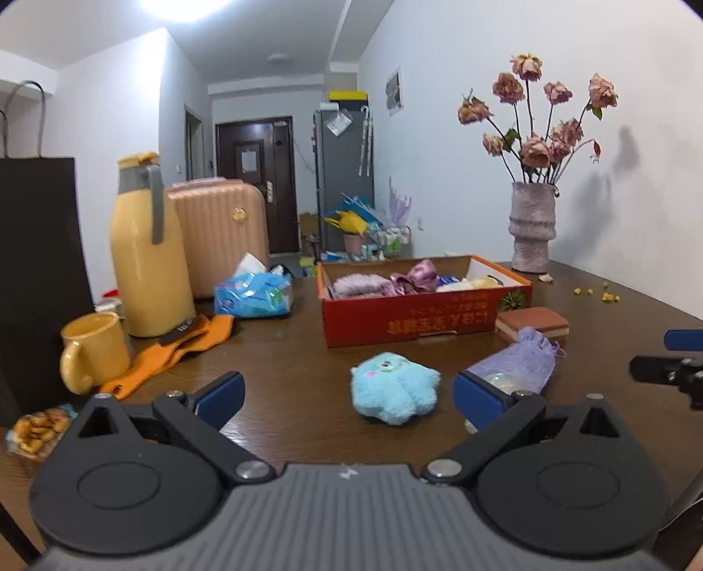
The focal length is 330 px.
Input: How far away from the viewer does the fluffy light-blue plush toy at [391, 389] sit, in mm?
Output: Approximately 293 mm.
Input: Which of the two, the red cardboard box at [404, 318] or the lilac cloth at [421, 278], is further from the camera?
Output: the lilac cloth
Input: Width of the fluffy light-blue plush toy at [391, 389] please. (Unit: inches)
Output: I'd estimate 3.4 in.
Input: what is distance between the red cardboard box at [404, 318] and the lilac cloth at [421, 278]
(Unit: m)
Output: 0.162 m or so.
